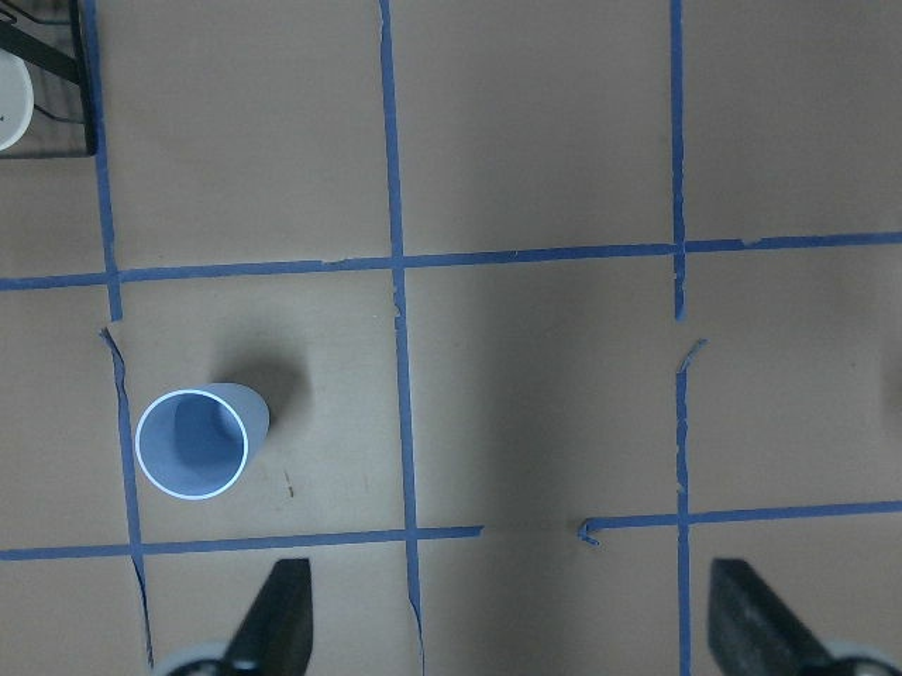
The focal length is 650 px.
left or right the cup near [199, 435] - left
